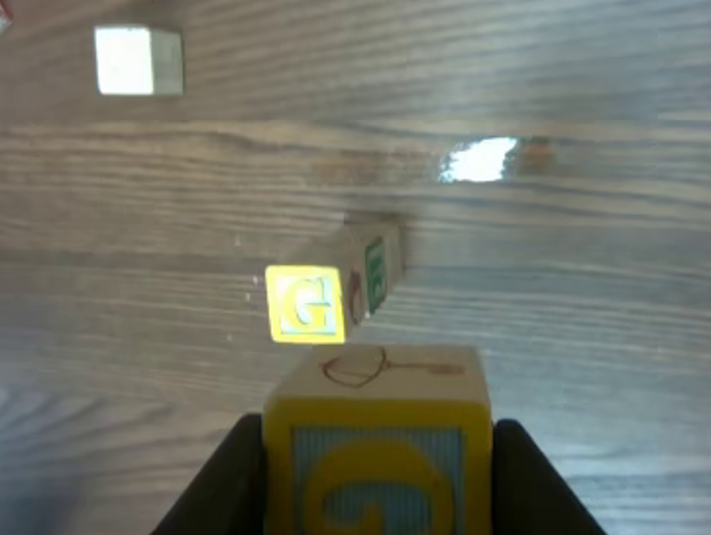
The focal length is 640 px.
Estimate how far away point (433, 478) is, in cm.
8.1
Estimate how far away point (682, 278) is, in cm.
29.2
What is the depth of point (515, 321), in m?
0.31
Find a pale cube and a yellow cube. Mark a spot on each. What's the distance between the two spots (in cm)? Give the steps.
Pale cube: at (138, 52), depth ≈ 30.4 cm
Yellow cube: at (378, 429), depth ≈ 8.2 cm
Difference across the image ≈ 16.3 cm
Depth difference = 30.4 - 8.2 = 22.2 cm
Total distance = sqrt(difference across the image^2 + depth difference^2) = sqrt(16.3^2 + 22.2^2) = 27.5 cm
